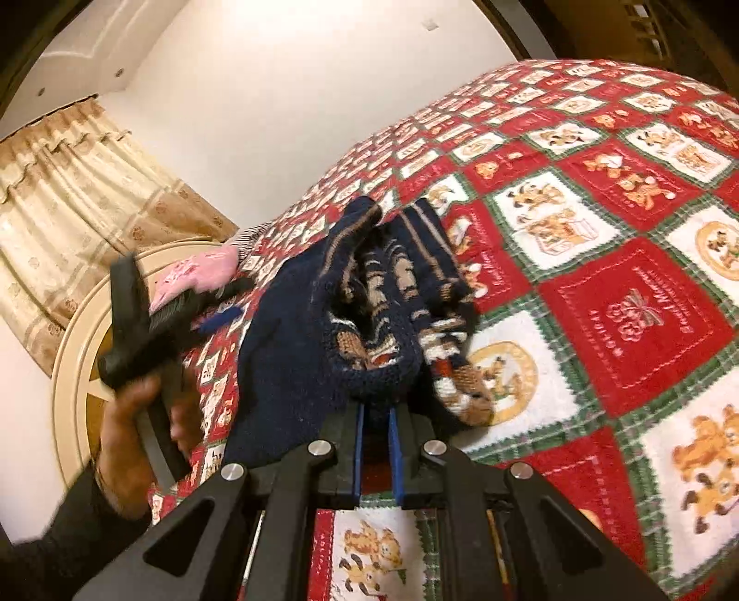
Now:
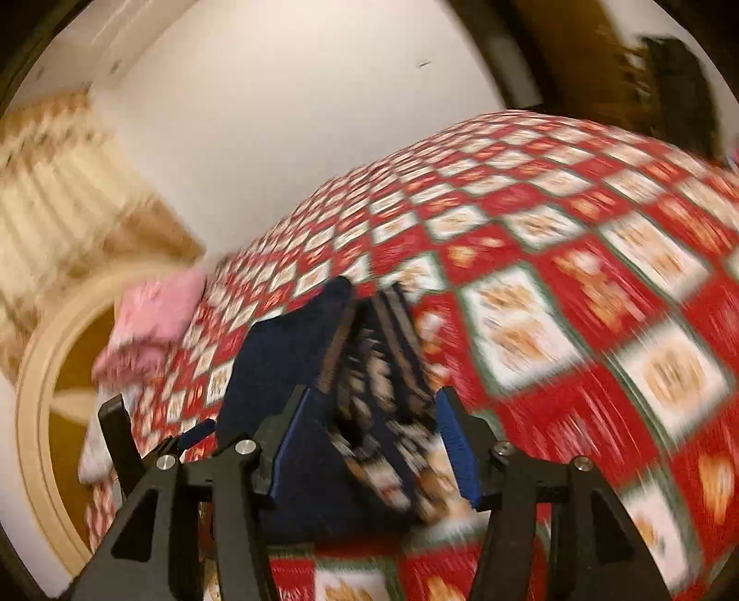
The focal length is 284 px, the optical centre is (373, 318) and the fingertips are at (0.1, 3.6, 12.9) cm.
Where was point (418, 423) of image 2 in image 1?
[451, 314]
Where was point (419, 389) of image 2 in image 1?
[446, 276]
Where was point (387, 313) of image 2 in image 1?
[413, 222]
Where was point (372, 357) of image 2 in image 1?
[400, 260]
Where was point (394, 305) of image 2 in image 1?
[421, 216]
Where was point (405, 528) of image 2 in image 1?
[441, 434]
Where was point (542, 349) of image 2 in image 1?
[579, 232]
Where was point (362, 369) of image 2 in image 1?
[384, 269]
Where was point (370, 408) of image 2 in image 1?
[387, 297]
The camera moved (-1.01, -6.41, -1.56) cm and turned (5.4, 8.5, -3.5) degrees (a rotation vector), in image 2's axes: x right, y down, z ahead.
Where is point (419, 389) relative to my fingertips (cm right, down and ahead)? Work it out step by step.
In image 1: (446, 276)
Lens distortion: small
With the camera's turn undone = (446, 276) rotated by (-5.4, -8.5, 3.5) degrees = (404, 307)
Disparity in y = 307 - 389 = -82 px
Pixels from centre = 307 - 318 = -11 px
Depth = (focal length × move down - pixels from centre × move ahead) / disparity = (284 × (-6.41) - (-11) × (-1.56)) / (-82) = (-1820.44 - 17.16) / (-82) = -1837.6 / (-82) = 22.4 cm
Right of the camera ≈ 3.8 cm
Down from the camera ≈ 5.8 cm
From the fingertips = (right, down, depth) - fingertips = (3.8, 5.8, 22.4) - (0.1, 3.6, 12.9) = (3.7, 2.2, 9.5) cm
Between the fingers? no
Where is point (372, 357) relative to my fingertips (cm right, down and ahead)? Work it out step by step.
In image 1: (400, 260)
Lens distortion: small
With the camera's turn undone = (400, 260) rotated by (-5.4, -8.5, 3.5) degrees = (360, 288)
Disparity in y = 288 - 357 = -69 px
Pixels from centre = 288 - 318 = -30 px
Depth = (focal length × move down - pixels from centre × move ahead) / disparity = (284 × (-6.41) - (-30) × (-1.56)) / (-69) = (-1820.44 - 46.8) / (-69) = -1867.24 / (-69) = 27.1 cm
Right of the camera = (x - centre x) × depth / focal length = (372 - 373) × 27.1 / 284 = -0.1 cm
Down from the camera = (y - centre y) × depth / focal length = (357 - 318) × 27.1 / 284 = 3.7 cm
From the fingertips = (right, down, depth) - fingertips = (-0.1, 3.7, 27.1) - (0.1, 3.6, 12.9) = (-0.2, 0.1, 14.2) cm
Between the fingers? no
